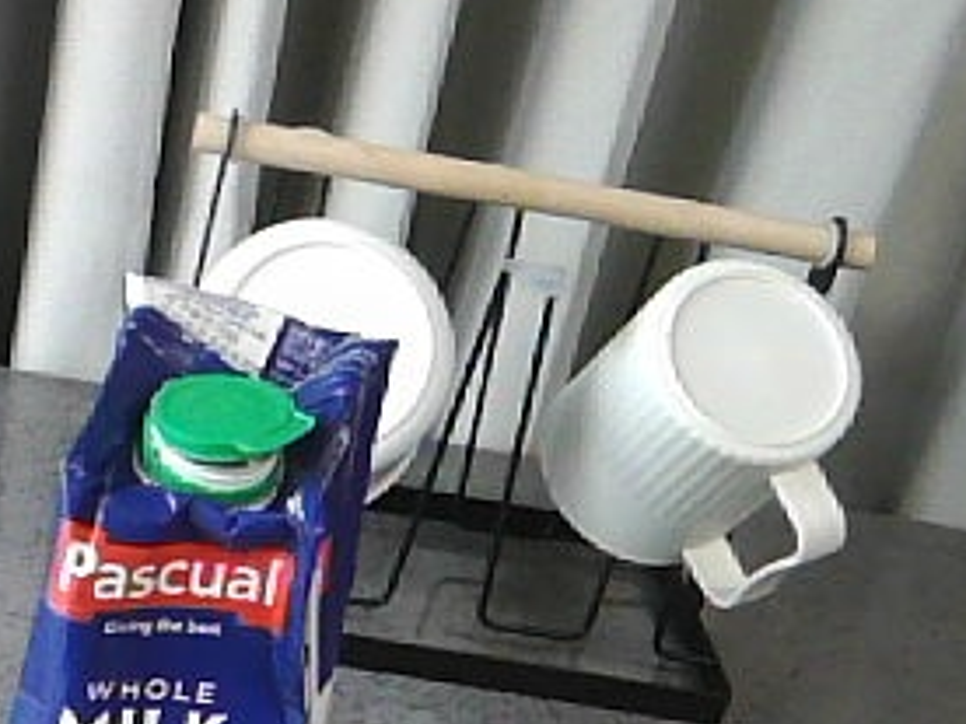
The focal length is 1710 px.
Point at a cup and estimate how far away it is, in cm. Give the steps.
Pixel: (705, 410)
Endpoints: (613, 554), (841, 327)
Apparent span = √((841 − 613)² + (554 − 327)²) = 322 px
Real span ≈ 11.6 cm
Distance = focal length × real span / apparent span = 1710 × 11.6 / 322 = 61.6 cm
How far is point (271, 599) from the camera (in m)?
0.358
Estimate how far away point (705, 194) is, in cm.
79.8
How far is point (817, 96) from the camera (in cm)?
74.3
